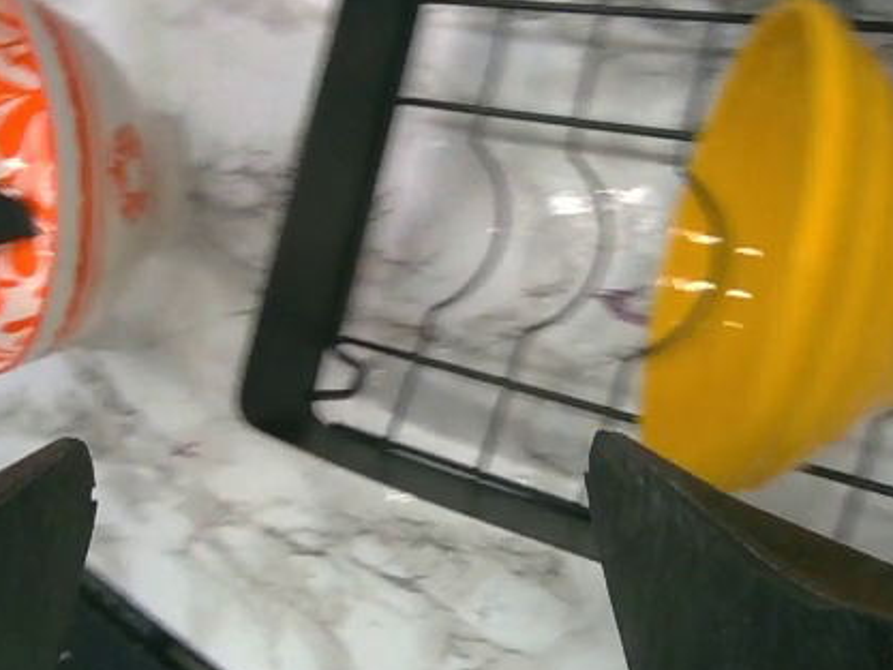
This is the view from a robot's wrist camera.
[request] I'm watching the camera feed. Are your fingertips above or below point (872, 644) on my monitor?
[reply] above
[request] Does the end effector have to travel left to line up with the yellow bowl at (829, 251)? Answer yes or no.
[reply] no
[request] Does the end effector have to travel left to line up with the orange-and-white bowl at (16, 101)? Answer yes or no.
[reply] yes
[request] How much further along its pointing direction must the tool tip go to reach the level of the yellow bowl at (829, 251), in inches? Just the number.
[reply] 1.0
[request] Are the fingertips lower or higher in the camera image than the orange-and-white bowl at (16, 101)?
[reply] lower
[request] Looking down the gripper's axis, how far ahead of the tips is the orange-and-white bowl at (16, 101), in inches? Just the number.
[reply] 6.1
